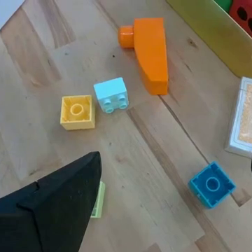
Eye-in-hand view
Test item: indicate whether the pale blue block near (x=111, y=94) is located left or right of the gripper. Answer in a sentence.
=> In this image, the pale blue block near (x=111, y=94) sits on the gripper's left.
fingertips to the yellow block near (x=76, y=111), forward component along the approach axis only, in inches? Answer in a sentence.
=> Along the tool axis, the yellow block near (x=76, y=111) sits beyond the tool tip by 5.5 in.
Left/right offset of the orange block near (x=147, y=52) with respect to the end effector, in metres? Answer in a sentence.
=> The left-right offset of the orange block near (x=147, y=52) with respect to the end effector is 0.026 m to the left.
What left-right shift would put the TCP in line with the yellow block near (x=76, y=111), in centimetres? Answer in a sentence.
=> The left/right displacement of the yellow block near (x=76, y=111) relative to the tool tip is 10.1 cm to the left.
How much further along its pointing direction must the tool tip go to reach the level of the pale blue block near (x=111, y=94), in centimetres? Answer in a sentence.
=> The remaining forward travel before the fingers are even with the pale blue block near (x=111, y=94) is 13.8 cm.
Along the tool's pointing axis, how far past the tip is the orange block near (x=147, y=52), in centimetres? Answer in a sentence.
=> The approach-axis offset between the TCP and the orange block near (x=147, y=52) is 17.8 cm.
